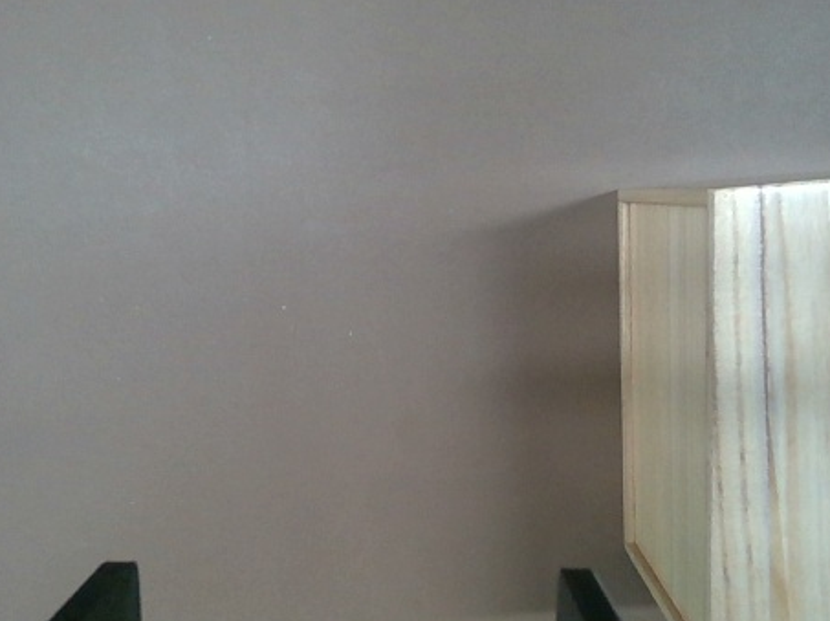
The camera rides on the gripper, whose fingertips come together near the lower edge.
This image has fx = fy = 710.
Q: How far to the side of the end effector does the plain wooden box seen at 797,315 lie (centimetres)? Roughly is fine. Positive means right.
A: 26
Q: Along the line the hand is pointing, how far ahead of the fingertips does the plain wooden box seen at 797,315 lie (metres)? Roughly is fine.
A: 0.28
